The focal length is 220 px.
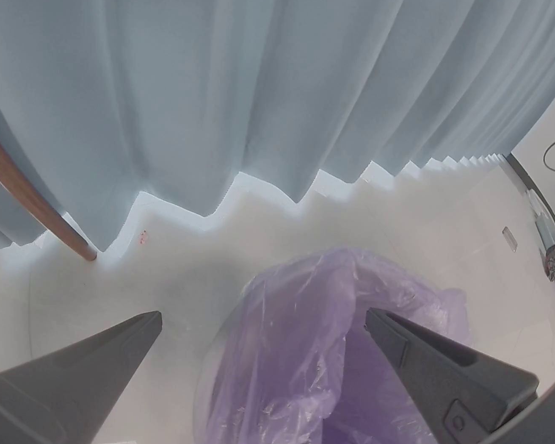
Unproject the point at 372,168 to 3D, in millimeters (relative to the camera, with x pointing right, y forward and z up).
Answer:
(308, 669, 169)

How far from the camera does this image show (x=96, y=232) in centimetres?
27.8

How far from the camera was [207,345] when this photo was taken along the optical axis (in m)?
0.319

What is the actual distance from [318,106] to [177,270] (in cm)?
36.5

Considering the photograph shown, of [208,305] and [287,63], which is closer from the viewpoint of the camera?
[287,63]

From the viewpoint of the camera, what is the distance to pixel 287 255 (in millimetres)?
442

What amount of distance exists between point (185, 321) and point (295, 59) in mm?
442

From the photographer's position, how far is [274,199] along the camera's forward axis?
50.4cm

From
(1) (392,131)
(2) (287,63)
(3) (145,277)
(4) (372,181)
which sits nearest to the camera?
(2) (287,63)

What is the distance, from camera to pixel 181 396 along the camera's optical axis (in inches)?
10.44

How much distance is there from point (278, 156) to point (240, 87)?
167mm

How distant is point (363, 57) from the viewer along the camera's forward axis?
232mm

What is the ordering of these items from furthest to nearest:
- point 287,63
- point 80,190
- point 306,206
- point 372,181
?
point 372,181 > point 306,206 > point 287,63 > point 80,190

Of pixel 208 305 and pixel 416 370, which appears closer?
pixel 416 370

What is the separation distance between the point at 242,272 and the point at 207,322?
0.109m

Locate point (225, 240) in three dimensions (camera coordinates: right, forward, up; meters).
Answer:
(-0.101, 0.424, -0.036)

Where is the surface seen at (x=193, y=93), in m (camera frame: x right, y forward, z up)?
(-0.094, 0.213, 0.145)

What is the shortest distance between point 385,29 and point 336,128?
0.161 meters

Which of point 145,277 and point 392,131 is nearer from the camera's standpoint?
point 145,277

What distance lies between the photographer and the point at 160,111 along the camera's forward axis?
0.784 ft

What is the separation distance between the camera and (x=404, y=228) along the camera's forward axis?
0.567m

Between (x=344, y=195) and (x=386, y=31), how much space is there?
40.8 centimetres

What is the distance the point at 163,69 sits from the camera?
193 millimetres
